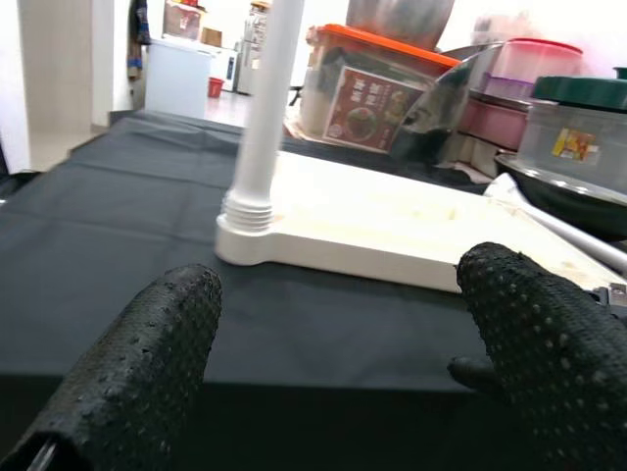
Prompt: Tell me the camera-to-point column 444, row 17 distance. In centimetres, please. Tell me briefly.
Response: Maybe 108.6 centimetres.

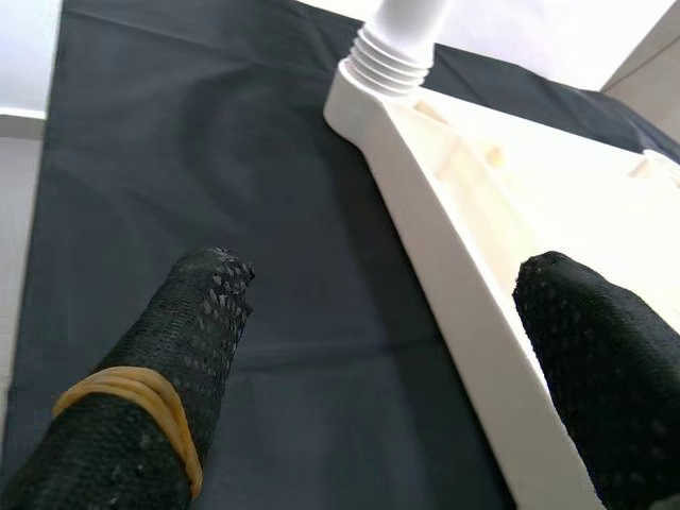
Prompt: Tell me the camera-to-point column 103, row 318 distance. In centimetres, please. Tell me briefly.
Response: Maybe 14.7 centimetres.

